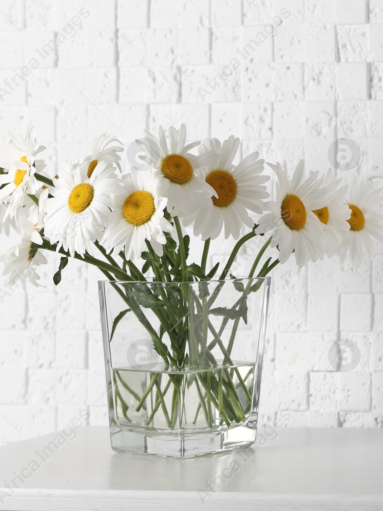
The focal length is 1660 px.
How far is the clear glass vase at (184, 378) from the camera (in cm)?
154.7
